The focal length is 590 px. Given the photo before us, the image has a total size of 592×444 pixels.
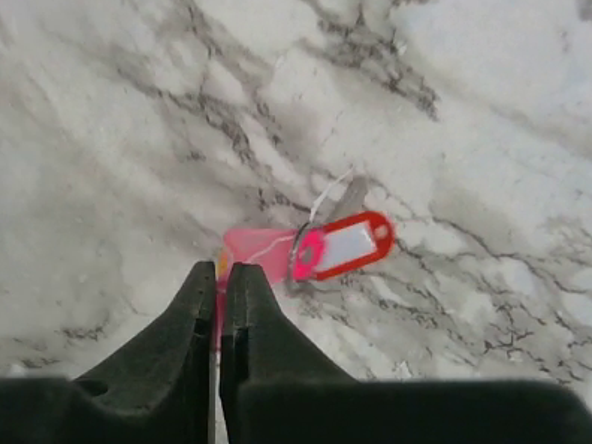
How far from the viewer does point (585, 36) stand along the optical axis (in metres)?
0.30

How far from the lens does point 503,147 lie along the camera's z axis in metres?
0.28

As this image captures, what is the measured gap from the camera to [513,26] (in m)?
0.29

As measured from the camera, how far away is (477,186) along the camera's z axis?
0.919 feet

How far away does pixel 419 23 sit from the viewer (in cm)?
27.8

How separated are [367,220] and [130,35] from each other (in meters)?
0.13

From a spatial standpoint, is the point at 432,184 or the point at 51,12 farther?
the point at 432,184

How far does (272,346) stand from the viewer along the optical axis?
3.57 inches

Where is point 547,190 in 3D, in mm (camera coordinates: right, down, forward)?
(121, -15, 290)

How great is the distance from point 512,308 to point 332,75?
0.14 meters

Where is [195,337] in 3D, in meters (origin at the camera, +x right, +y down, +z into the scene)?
(-0.016, 0.019, 0.095)

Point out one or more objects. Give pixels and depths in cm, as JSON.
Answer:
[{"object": "key", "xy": [349, 245], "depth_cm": 25.2}]

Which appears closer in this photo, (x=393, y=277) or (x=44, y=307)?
(x=44, y=307)

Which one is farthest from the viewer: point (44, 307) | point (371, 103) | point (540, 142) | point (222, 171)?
point (540, 142)

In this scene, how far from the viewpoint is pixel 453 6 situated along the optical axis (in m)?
0.28

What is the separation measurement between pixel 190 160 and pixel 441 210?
0.382ft

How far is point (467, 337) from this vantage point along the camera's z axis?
10.78 inches

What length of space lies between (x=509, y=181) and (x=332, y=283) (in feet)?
0.33
